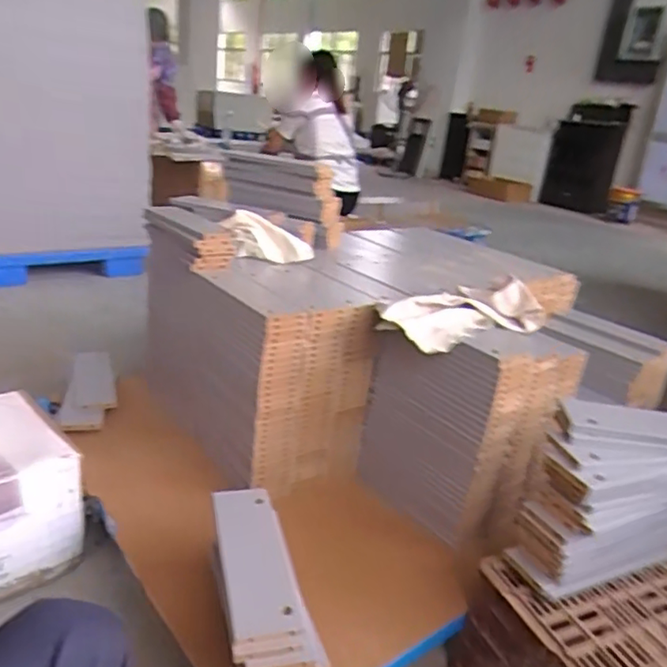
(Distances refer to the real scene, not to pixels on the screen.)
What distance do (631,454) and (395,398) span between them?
0.41 meters

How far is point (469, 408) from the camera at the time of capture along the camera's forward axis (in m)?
0.96

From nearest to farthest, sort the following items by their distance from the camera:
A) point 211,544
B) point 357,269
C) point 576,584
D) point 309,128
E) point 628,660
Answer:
point 628,660 → point 576,584 → point 211,544 → point 357,269 → point 309,128

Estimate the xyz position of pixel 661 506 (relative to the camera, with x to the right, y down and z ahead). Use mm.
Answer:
(451, 237, 818)

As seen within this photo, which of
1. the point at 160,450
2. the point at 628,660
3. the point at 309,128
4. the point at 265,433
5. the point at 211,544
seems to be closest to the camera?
the point at 628,660

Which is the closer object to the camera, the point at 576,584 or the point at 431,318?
the point at 576,584

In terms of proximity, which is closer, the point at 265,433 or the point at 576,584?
the point at 576,584

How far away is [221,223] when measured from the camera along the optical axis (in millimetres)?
1258

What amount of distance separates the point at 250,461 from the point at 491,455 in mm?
410

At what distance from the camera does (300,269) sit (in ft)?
3.98

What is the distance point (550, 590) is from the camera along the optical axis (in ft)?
2.66

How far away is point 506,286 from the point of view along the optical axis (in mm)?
1062

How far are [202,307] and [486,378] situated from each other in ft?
1.87

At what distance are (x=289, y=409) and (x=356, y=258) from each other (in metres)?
0.47

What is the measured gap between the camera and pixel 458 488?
3.281 feet

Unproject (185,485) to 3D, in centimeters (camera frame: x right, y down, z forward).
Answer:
(-26.6, 27.3, 106.8)

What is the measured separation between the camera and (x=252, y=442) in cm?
103.1

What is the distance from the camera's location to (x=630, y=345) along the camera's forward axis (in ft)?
4.13

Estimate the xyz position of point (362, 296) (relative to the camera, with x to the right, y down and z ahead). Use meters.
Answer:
(0.055, -0.070, 1.137)

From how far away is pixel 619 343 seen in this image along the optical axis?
1271mm

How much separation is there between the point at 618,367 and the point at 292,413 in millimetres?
686

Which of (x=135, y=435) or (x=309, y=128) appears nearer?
(x=135, y=435)

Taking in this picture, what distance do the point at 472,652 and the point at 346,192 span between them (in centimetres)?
211.4
